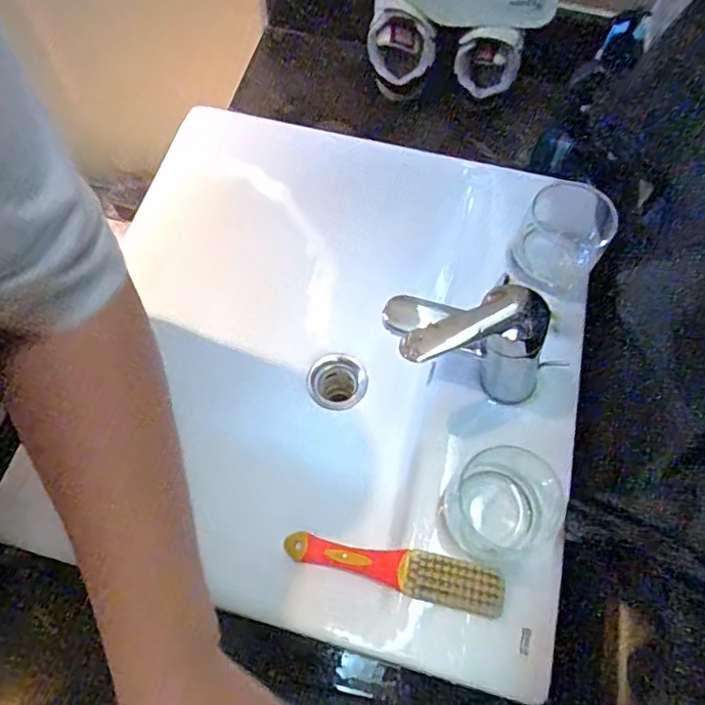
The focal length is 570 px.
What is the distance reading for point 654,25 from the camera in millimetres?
613

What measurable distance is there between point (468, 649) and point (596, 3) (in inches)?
29.28

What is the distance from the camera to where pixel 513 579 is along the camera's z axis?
41.3 cm

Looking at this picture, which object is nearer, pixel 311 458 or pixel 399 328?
pixel 399 328

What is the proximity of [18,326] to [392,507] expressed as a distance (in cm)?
31.7

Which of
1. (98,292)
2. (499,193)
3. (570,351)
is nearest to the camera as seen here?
(98,292)

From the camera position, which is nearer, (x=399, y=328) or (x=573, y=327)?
(x=399, y=328)

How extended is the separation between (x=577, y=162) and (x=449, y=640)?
55.5cm

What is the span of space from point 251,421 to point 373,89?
1.632 feet

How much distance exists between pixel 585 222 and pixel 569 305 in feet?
0.238

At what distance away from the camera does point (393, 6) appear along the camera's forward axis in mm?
662

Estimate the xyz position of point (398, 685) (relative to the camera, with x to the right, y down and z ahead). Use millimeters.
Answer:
(39, 285, 491)

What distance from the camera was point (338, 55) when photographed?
2.487 feet

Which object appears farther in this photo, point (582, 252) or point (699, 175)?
point (582, 252)

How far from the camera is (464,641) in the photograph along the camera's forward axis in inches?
15.76

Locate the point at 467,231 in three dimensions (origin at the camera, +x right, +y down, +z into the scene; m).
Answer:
(0.111, -0.117, 0.553)

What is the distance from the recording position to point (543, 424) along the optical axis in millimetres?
465

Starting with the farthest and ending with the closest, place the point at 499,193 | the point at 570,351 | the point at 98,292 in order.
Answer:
the point at 499,193 > the point at 570,351 > the point at 98,292

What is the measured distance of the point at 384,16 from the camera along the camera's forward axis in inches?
26.74

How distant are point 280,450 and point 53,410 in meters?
0.249

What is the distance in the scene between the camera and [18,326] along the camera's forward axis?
11.03 inches

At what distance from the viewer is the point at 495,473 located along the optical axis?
428 millimetres

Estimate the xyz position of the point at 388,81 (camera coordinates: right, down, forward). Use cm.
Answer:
(4.7, -35.3, 73.7)
